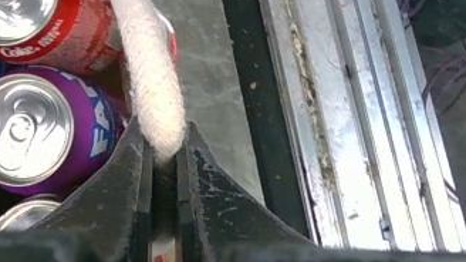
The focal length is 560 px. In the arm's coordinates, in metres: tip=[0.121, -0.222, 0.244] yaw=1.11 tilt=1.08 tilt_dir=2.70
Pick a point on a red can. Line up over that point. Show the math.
Red can: at (26, 0)
Going straight down, the gripper lands at: (197, 164)
Offset right in the image ≈ -0.078 m
Offset up in the image ≈ 0.071 m
Image right, in the arm's axes = (cos(yaw), sin(yaw)) = (cos(1.11), sin(1.11)) = (0.445, 0.896)
Image up, in the arm's axes = (-sin(yaw), cos(yaw)) = (-0.896, 0.445)
Move = offset right × image right + offset up × image up = -0.078 × (0.445, 0.896) + 0.071 × (-0.896, 0.445) = (-0.098, -0.038) m
Goal = tip + move = (0.121, -0.222) + (-0.098, -0.038) = (0.023, -0.260) m
Distance to move = √((-0.098)² + (-0.038)²) = 0.105 m
Lined up before the move (within 0.02 m)? 0.105 ≥ 0.02, so no
